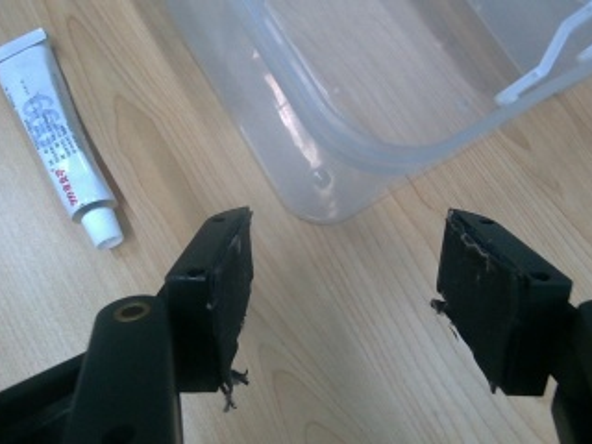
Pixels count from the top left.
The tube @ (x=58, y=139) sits 19.9 cm from the camera.
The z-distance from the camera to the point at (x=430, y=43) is 28.3 cm.
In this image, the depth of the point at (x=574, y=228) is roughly 26.5 cm.
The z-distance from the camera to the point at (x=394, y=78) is 26.9 cm.
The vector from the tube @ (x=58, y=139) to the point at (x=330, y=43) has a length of 17.3 cm.
